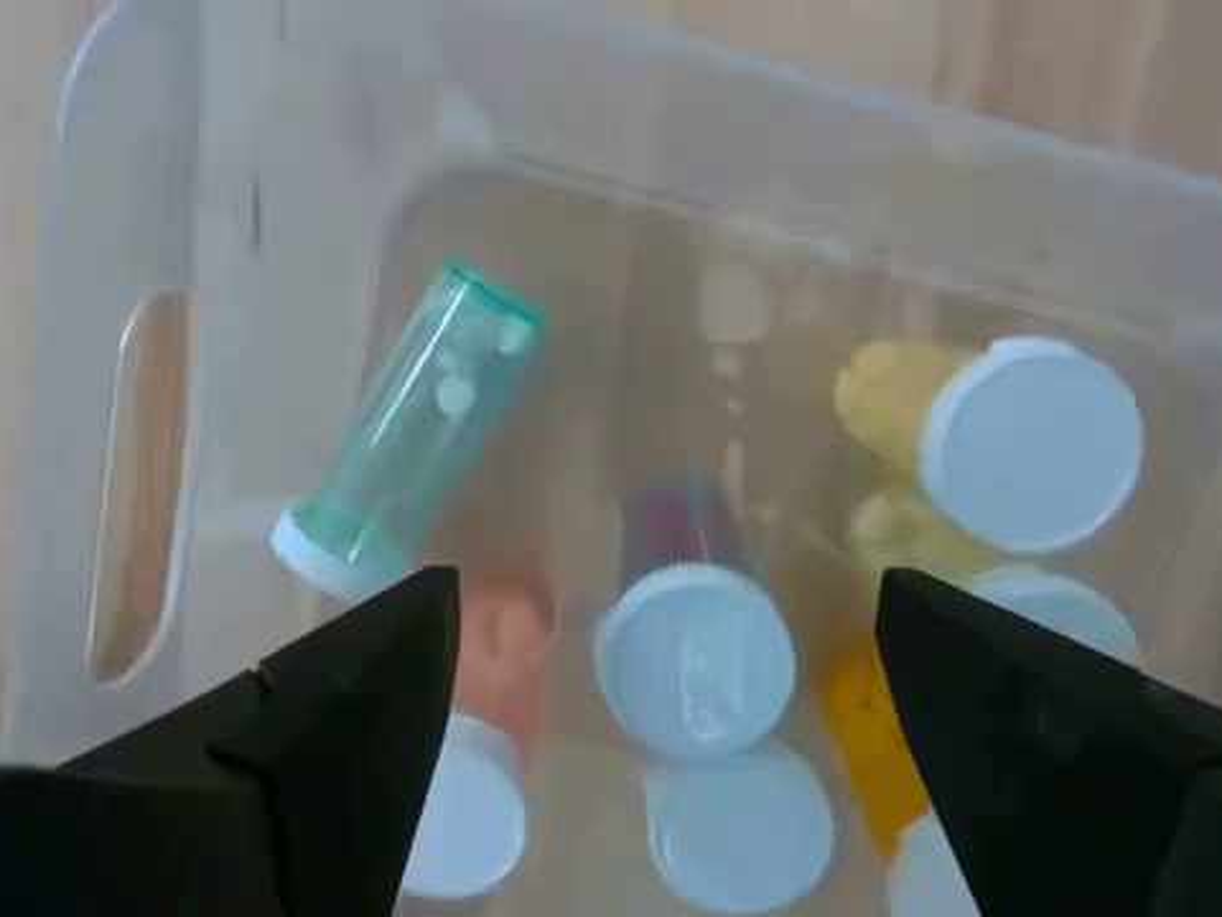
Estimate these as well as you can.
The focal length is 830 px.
If this image were split down the middle into two tiles, which tile would hold the teal bottle near (408, 431), left or right?
Left
If the robot shifts sideways to the camera's right, does it go toward or away from the teal bottle near (408, 431)?
Away from
